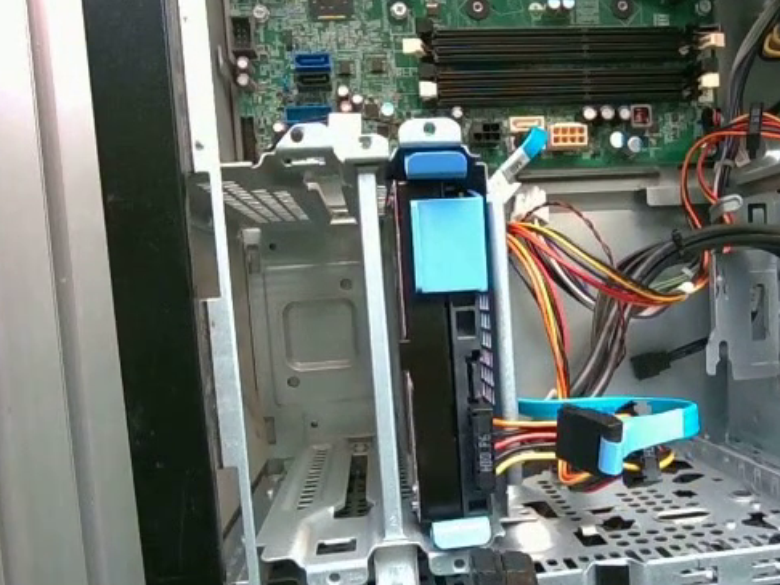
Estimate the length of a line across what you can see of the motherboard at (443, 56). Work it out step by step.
Actual span ≈ 23.4 cm
Edges: (230, 56), (710, 56)
Span in the image = 710 − 230 = 480 px
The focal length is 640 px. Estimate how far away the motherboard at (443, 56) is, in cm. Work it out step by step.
Depth = focal length × actual span / span in the image = 640 × 23.4 / 480 = 31.2 cm
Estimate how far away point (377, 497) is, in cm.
22.6
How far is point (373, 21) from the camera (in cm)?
30.4
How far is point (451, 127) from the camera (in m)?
0.174
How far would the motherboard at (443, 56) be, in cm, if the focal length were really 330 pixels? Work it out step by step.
Depth = focal length × actual span / span in the image = 330 × 23.4 / 480 = 16.1 cm
